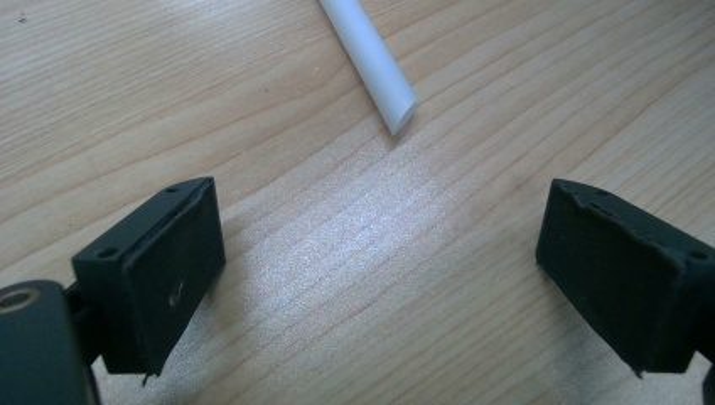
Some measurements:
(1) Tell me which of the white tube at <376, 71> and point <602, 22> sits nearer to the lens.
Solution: Pretty sure it's the white tube at <376, 71>.
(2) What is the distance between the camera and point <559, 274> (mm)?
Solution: Looks like 88 mm.
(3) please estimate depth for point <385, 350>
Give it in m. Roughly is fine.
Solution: Somewhere near 0.09 m.
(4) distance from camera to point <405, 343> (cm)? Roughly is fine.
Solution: Depth: 9 cm.
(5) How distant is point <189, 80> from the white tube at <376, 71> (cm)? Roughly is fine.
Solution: They're about 6 cm apart.
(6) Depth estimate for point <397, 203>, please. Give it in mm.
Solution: 108 mm.
